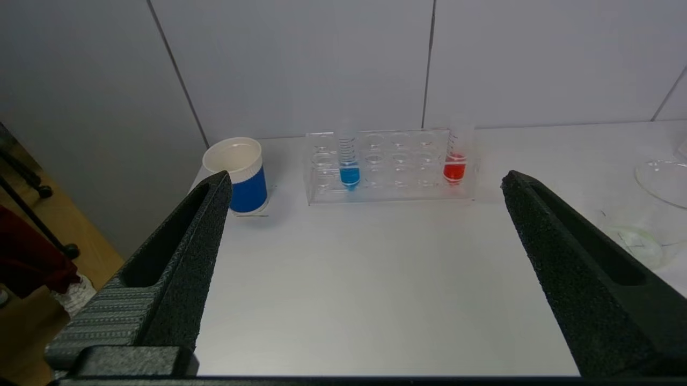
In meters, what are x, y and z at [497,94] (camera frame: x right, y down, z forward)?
(0.260, -0.158, 0.567)

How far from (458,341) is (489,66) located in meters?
0.41

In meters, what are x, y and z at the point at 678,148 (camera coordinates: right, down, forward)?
(0.512, -0.064, 0.520)

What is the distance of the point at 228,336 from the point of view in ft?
1.23

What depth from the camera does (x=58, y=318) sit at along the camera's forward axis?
1293mm

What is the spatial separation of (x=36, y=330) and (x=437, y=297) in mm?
1564

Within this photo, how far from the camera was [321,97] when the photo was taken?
581 millimetres

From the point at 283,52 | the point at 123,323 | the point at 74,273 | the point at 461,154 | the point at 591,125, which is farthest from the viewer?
the point at 74,273

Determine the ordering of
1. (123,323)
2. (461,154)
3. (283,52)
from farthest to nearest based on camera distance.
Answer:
(283,52), (461,154), (123,323)

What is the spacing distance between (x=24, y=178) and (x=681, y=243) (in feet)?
8.72

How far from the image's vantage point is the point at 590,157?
52.9 cm

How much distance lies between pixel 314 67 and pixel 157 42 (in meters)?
0.24

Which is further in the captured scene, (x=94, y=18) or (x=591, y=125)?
(x=591, y=125)

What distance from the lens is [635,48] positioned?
511 mm

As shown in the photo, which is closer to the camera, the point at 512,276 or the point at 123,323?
the point at 123,323

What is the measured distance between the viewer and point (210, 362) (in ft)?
1.16

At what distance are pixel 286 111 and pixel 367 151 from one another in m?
0.16

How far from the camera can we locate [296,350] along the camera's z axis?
35.6cm

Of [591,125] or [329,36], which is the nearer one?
[329,36]

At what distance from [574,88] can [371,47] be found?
0.34 meters

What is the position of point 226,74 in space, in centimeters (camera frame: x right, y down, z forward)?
(-18.3, -18.7, 55.6)

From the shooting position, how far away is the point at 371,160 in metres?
0.54

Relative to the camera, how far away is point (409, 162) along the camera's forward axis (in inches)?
20.94
